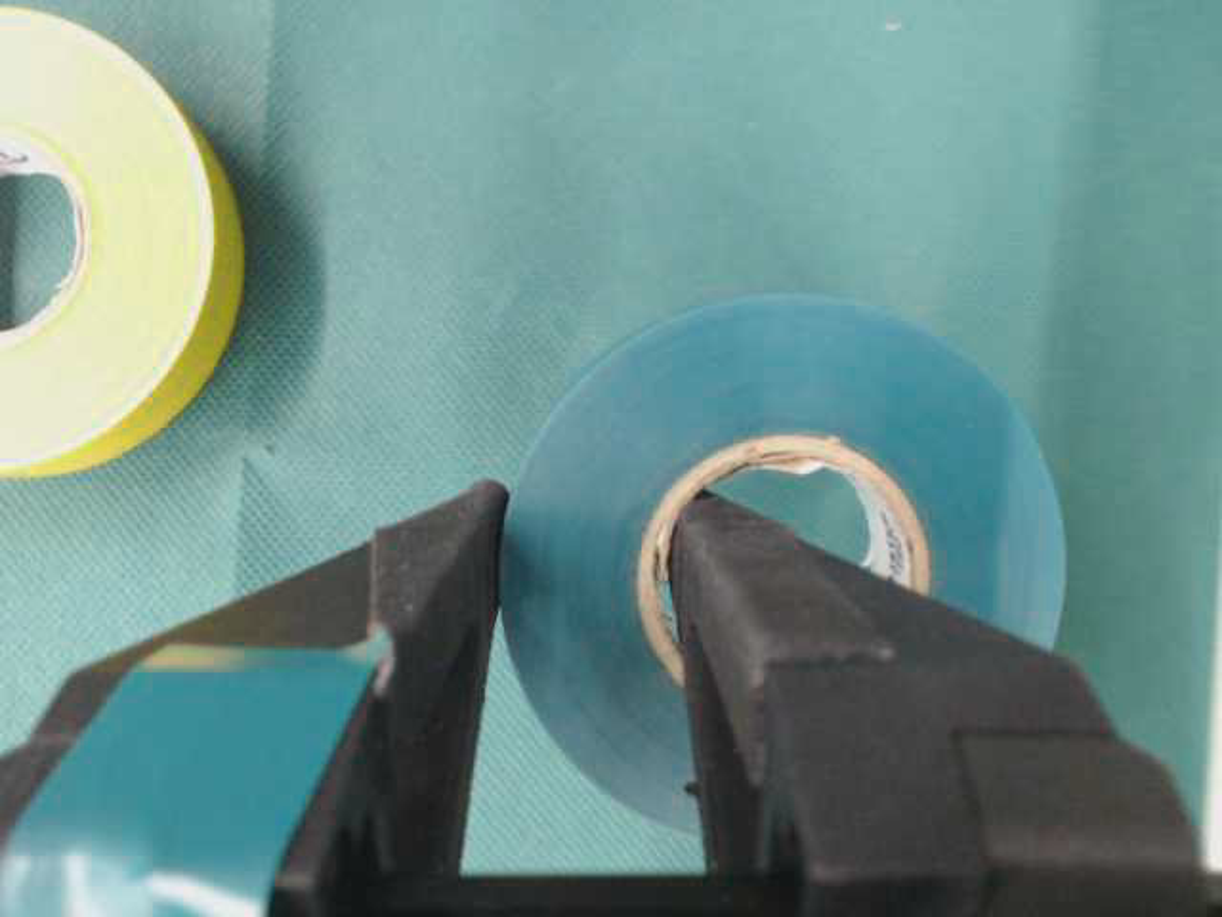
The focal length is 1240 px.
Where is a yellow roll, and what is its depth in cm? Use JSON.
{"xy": [125, 344], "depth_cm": 19.5}
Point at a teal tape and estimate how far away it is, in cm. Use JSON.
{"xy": [718, 377], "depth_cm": 15.7}
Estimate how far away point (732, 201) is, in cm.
21.8
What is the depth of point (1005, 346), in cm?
21.9
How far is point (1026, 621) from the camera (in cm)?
15.6
